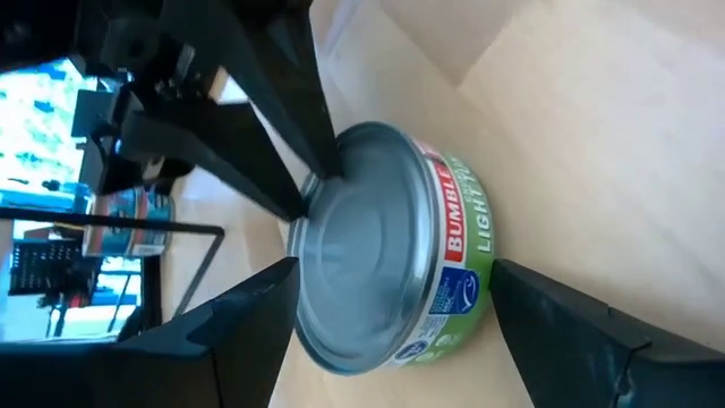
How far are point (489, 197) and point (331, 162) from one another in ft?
0.18

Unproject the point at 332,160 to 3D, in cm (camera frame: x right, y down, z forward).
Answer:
(-1.2, -1.6, 12.8)

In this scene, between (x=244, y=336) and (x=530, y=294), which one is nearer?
(x=244, y=336)

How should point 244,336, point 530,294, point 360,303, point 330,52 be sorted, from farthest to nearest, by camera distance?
point 330,52 > point 360,303 > point 530,294 > point 244,336

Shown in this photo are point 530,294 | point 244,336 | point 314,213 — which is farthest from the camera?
point 314,213

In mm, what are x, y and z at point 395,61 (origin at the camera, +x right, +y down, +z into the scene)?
(12, -58, 146)

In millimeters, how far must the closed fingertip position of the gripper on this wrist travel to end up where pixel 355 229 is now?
20

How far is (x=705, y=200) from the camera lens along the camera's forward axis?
0.07m

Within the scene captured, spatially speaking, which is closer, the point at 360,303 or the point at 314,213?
the point at 360,303

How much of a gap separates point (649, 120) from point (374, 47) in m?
0.11

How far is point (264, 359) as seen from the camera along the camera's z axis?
7.4 centimetres

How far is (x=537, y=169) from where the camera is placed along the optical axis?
9.7 cm

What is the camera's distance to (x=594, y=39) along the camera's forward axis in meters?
0.09

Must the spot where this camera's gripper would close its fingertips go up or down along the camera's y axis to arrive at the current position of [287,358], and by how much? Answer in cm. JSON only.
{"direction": "down", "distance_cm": 5.9}

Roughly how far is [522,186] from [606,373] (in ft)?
0.16

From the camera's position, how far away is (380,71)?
0.505ft

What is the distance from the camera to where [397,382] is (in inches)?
5.08

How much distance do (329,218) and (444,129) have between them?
1.98 inches

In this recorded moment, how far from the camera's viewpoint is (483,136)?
111mm

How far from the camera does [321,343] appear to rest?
0.12m

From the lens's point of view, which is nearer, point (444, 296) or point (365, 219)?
point (444, 296)

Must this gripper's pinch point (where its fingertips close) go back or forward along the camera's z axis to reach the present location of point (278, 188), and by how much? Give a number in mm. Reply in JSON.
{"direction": "forward", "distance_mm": 35}

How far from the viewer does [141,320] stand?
1.442 ft

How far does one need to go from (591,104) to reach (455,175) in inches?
1.45

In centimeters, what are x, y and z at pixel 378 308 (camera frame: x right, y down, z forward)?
(0.4, 2.8, 10.1)

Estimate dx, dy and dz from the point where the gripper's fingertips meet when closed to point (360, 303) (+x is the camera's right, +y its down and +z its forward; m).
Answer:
(-0.012, 0.009, -0.002)

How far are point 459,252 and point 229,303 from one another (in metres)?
0.06
